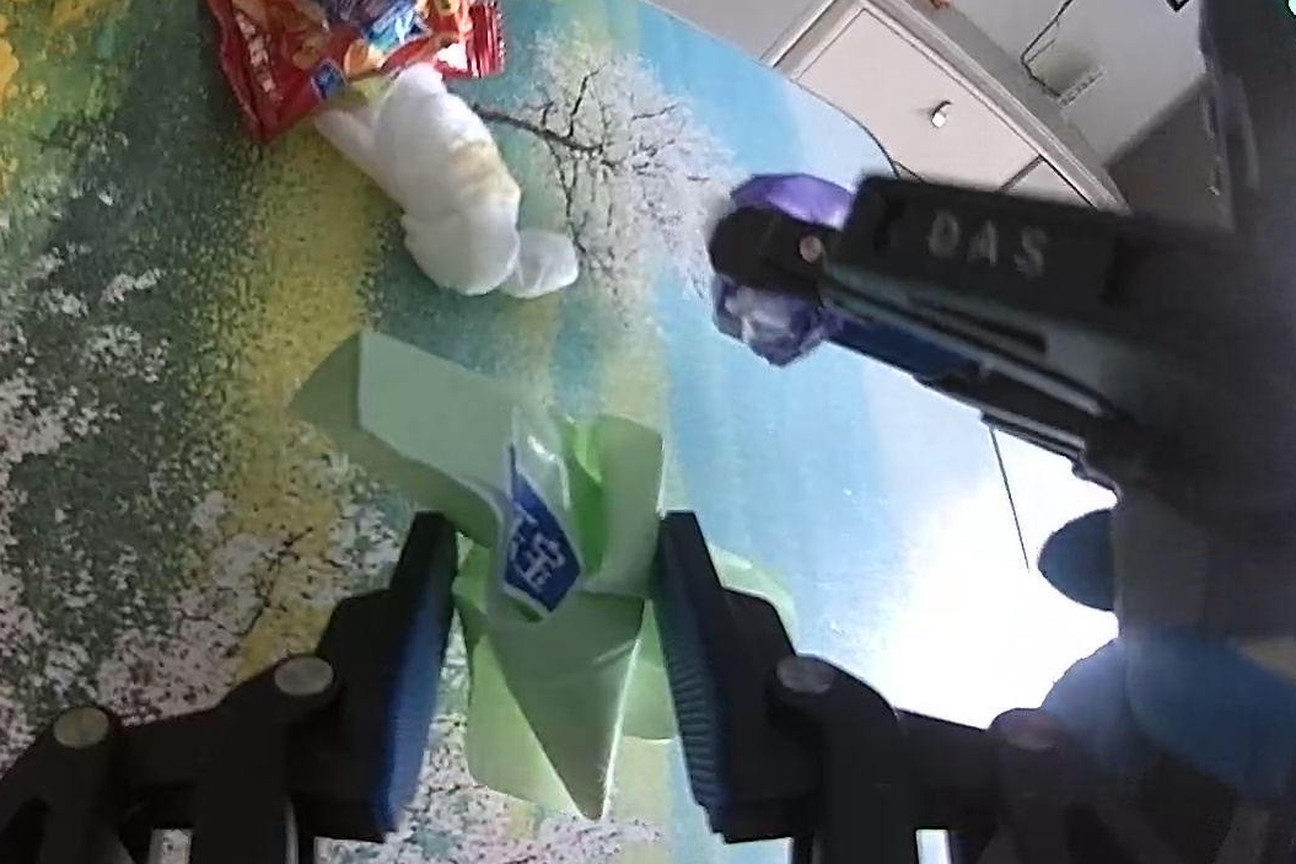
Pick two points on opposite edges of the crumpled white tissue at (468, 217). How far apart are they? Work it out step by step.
Physical span ≈ 6.5 cm
Edges: (374, 91), (527, 297)
Span in the image = √((527 − 374)² + (297 − 91)²) = 257 px
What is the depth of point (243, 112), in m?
0.172
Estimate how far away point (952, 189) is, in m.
0.104
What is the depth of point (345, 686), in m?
0.078
